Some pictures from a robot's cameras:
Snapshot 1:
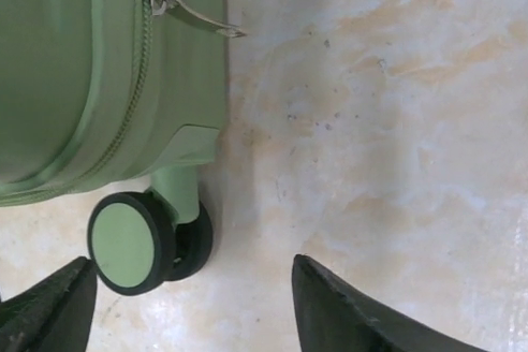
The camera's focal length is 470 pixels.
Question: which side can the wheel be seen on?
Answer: Left.

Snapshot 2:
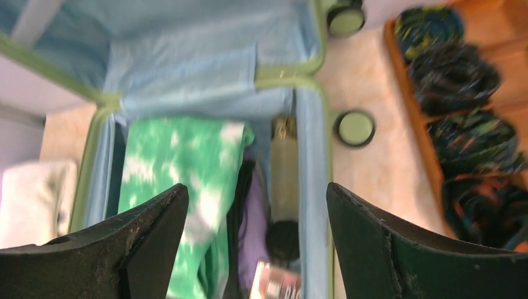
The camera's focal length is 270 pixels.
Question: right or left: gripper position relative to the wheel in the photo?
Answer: Left.

